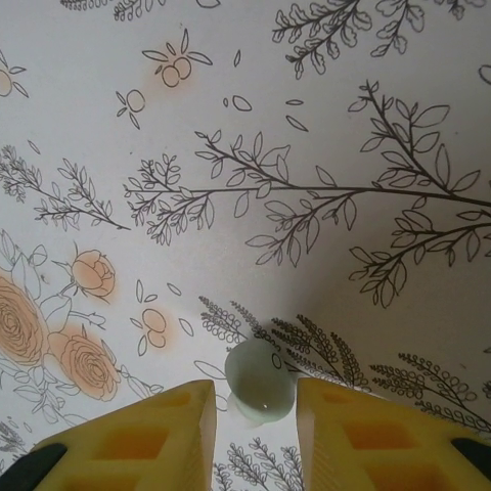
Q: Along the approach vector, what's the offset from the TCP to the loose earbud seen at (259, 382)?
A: around 0.8 centimetres
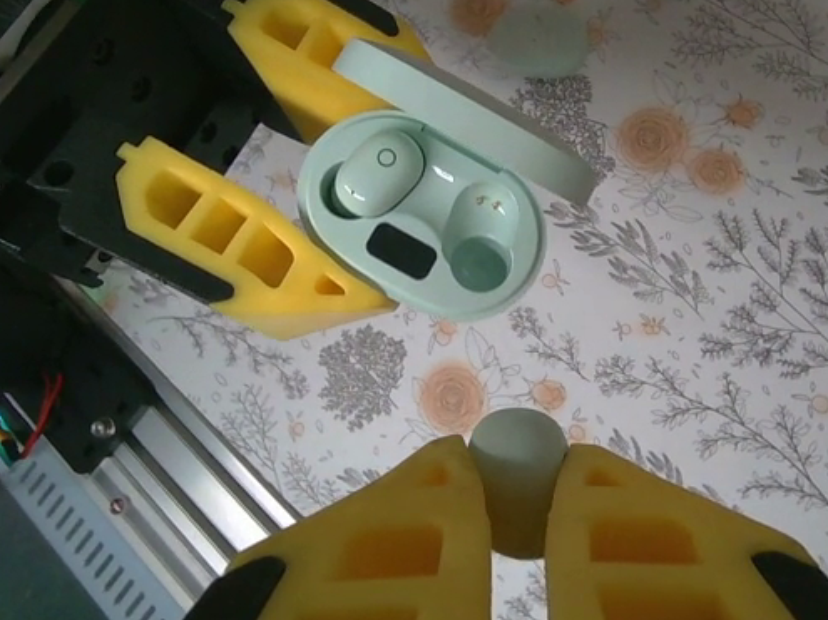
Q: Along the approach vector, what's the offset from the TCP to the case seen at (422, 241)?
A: around 6.3 centimetres
